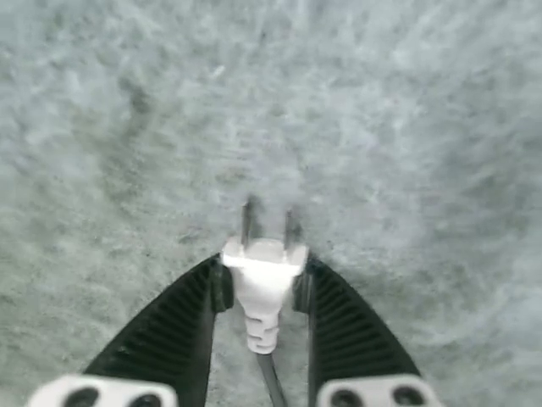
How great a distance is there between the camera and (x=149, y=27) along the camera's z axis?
0.093m

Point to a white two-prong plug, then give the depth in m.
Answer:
[259, 292], 0.117 m

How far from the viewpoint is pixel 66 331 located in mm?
144

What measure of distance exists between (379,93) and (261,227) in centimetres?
5.0

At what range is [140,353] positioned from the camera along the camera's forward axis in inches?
3.30

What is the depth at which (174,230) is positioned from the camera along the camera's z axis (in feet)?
0.393

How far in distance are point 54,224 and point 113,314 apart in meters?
0.038

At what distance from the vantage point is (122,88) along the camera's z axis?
10.1 centimetres

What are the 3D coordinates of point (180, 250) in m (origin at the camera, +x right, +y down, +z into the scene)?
(-0.032, 0.015, 0.123)

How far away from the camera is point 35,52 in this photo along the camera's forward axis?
0.324ft

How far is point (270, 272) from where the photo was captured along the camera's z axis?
112 mm

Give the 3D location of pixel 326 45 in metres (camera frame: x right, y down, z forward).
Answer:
(0.011, -0.038, 0.091)

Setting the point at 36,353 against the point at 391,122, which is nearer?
the point at 391,122

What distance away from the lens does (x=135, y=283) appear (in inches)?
5.15

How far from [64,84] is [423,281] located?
0.117 m

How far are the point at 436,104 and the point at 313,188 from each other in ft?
0.124

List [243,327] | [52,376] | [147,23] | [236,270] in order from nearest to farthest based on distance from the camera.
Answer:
[147,23] < [236,270] < [243,327] < [52,376]

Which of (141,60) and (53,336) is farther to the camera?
(53,336)
